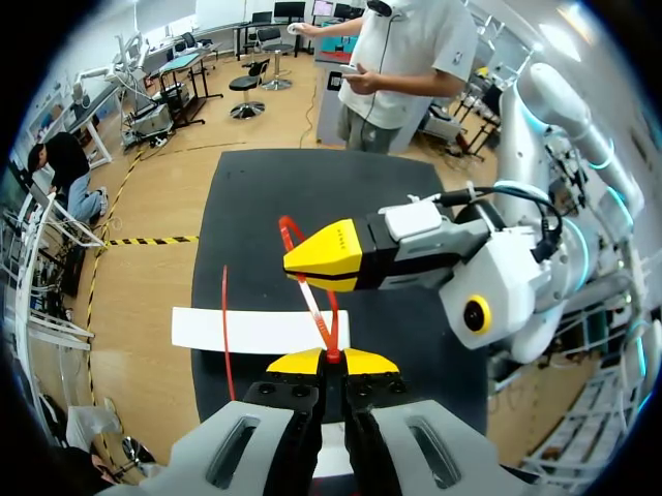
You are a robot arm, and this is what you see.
**Camera-to-pixel column 417, row 368 range, in mm?**
402 mm

**Give the pixel coordinates of any table. Answer "can't see it" if you can't see it.**
column 259, row 185

